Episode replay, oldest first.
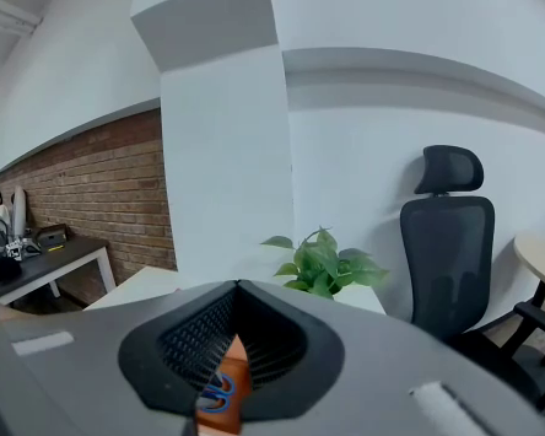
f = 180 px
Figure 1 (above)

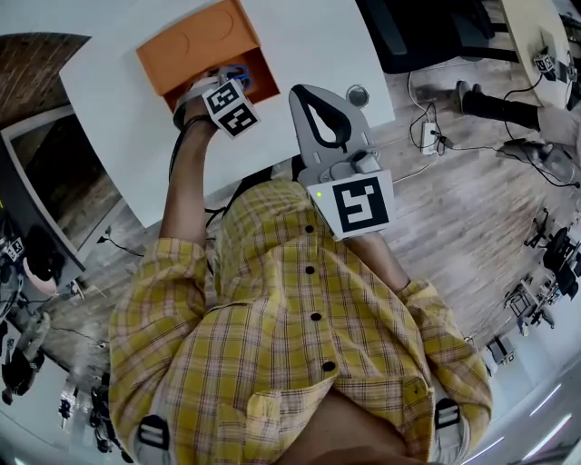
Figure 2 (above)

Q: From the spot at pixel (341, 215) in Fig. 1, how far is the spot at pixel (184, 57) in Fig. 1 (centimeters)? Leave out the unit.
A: 78.3
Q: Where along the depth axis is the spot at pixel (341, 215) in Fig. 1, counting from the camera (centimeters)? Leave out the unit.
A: 71.3
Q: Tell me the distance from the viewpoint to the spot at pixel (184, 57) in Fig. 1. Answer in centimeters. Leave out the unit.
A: 39.7
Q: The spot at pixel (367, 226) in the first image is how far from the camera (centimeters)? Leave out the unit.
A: 71.9
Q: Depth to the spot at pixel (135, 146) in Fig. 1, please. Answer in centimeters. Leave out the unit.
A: 69.1
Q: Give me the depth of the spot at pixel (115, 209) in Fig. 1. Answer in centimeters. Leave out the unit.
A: 79.8
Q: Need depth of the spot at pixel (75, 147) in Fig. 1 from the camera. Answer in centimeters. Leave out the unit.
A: 70.8
